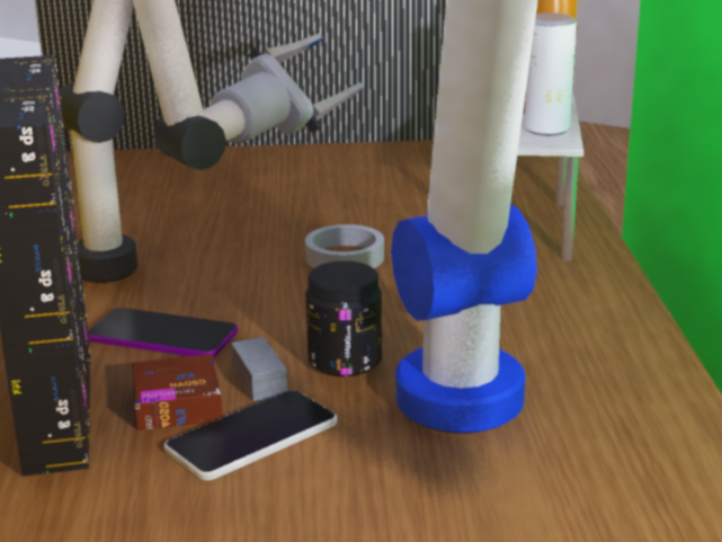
Give me the range from the camera to the can seen at (550, 74). Report lengths in feet. Roughly is fine. Number only. -> 5
Of the spot at pixel (163, 264) and the spot at pixel (51, 73), which has the smaller depth? -> spot at pixel (51, 73)
The box seen at (176, 392) is how far from the camera, in feet? Roughly is fine. Number only. -> 4
The phone seen at (249, 434) — depth, in feet? Roughly is fine. Number only. -> 4
From this vantage point, how far off is the spot at pixel (428, 334), in feet? Roughly is fine. Number only. -> 4
Guess how far the spot at pixel (420, 345) is from the lens. Report lengths in feet. Roughly is fine. Number only. -> 4
Length of the straight line joining the phone seen at (249, 434) and the can seen at (550, 74), in feet? Roughly is fine. Number only. -> 2
